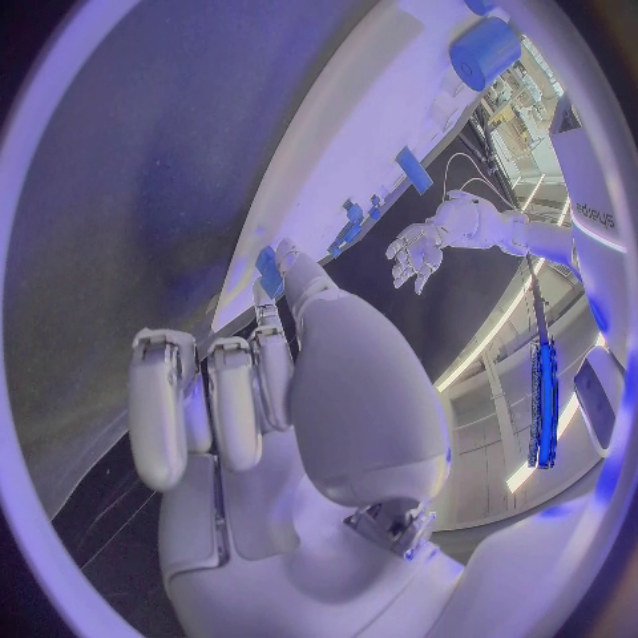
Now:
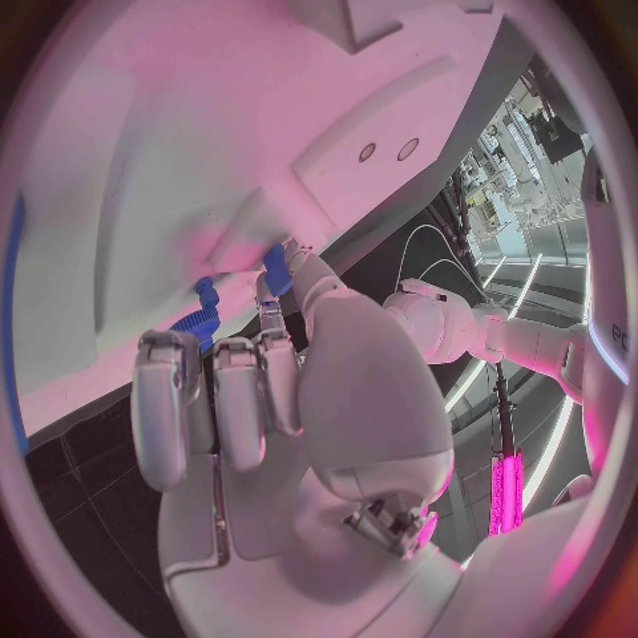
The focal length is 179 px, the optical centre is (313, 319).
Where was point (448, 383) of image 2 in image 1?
[493, 298]
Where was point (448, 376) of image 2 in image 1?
[492, 291]
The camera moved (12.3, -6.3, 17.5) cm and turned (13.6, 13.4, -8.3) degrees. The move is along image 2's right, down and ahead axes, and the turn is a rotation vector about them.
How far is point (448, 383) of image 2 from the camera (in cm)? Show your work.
Match in image 1: (493, 298)
Lens distortion: too large to triangulate
Depth by eye ~ 110.1 cm
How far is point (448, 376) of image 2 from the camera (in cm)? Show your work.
Match in image 1: (492, 291)
Lens distortion: too large to triangulate
Depth by eye ~ 109.6 cm
